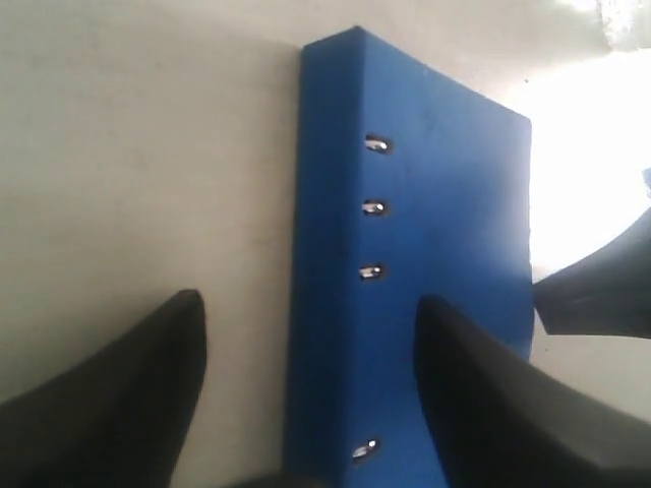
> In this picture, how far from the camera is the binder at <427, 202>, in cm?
16.3
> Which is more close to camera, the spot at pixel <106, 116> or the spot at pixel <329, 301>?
spot at pixel <106, 116>
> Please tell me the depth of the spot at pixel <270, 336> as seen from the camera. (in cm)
14.6
